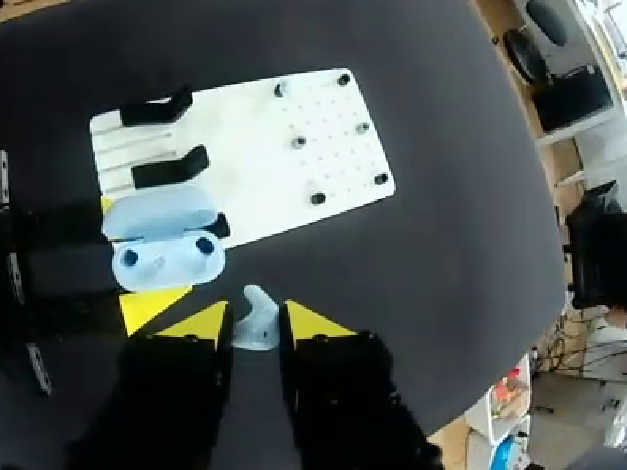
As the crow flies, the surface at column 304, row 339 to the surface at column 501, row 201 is 463 mm.
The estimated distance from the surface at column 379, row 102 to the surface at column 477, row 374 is 399 mm.
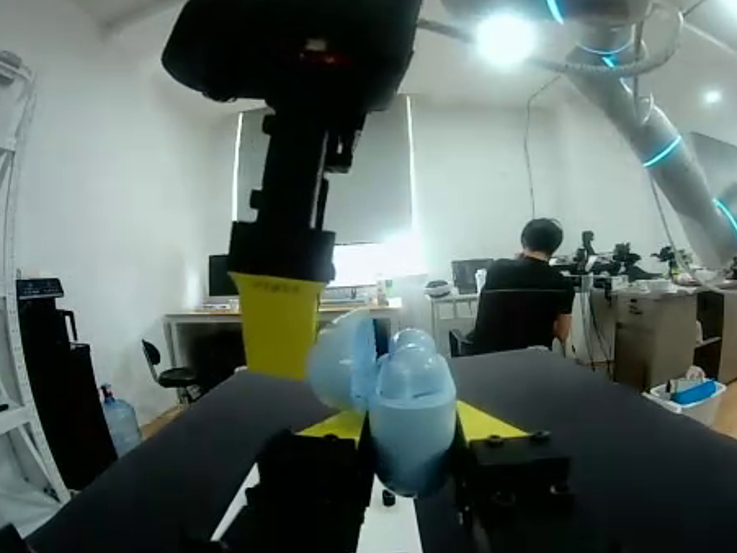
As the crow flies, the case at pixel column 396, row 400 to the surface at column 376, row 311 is 1971 mm.
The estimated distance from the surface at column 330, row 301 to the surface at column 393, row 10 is 2299 mm.
